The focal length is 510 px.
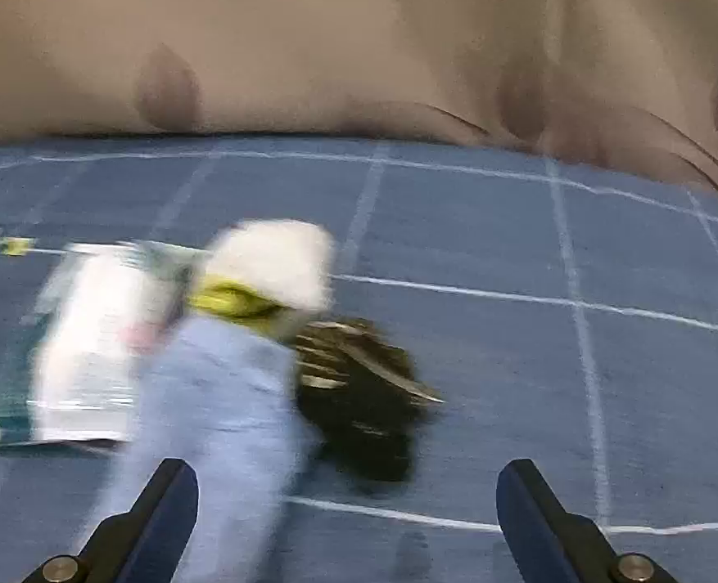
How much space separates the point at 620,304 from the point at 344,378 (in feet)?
0.542

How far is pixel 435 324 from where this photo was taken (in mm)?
238

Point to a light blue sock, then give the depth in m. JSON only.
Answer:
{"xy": [227, 426], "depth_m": 0.162}

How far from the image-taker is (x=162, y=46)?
1.103 ft

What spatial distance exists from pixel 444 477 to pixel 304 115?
28.8cm

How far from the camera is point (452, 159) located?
35.6 centimetres

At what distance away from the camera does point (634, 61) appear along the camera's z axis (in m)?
0.304

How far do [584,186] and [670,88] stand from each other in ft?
0.372

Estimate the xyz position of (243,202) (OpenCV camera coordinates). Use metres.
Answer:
(-0.075, -0.059, 0.320)

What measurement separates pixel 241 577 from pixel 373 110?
323mm

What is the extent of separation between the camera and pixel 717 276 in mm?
265

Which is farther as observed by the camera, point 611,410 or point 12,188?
point 12,188

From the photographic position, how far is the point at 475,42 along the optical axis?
0.314m

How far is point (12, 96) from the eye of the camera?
38.0cm

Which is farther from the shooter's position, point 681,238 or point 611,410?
point 681,238

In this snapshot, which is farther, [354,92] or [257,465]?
[354,92]

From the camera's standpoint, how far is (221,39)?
1.090 ft

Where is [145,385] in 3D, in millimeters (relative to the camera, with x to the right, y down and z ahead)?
(-76, 32, 165)
